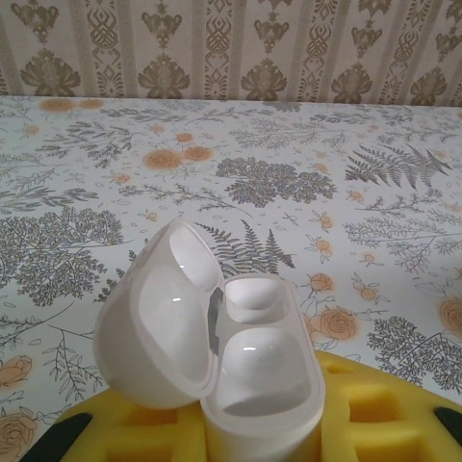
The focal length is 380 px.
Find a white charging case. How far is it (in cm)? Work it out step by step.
Position in the image: (185, 336)
Opposite edges: (122, 278), (318, 421)
Span in pixels = √((318 − 122)² + (421 − 278)²) = 243 px
True span ≈ 4.2 cm
Depth = focal length × true span / span in pixels = 380 × 4.2 / 243 = 6.6 cm
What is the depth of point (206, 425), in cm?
6.4
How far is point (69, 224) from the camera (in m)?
0.323
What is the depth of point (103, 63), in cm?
48.0
